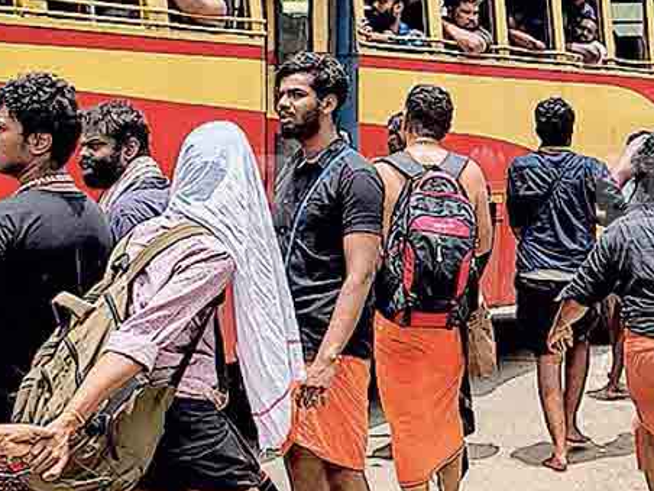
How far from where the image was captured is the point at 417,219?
247 inches

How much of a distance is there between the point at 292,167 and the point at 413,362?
1.01 metres

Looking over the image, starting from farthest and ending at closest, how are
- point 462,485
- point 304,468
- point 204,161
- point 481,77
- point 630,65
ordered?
point 630,65 → point 481,77 → point 462,485 → point 304,468 → point 204,161

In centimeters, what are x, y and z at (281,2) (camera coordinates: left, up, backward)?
(27, 146, -924)

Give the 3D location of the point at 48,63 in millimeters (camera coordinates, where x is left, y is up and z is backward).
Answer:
(1357, 894, -7636)

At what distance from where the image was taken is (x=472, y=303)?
6.89m

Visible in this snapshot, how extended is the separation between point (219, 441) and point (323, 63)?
5.59ft

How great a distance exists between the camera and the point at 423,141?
257 inches

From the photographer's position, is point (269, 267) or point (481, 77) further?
point (481, 77)

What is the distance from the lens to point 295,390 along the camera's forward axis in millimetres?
5503

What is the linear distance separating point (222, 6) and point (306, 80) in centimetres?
322

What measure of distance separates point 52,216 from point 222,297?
55cm

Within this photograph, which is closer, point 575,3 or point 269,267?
point 269,267

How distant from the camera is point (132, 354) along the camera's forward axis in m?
4.01

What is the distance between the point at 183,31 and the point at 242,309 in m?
4.08

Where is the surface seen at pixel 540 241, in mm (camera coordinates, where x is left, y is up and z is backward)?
(-1240, 25, -8878)

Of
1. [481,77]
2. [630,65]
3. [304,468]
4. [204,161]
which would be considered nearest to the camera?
[204,161]

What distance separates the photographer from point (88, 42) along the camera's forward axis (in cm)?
784

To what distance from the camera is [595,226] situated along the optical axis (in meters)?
8.84

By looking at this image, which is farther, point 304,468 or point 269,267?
point 304,468

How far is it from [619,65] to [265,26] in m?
5.02

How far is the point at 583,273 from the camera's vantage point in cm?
636

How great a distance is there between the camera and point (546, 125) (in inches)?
329
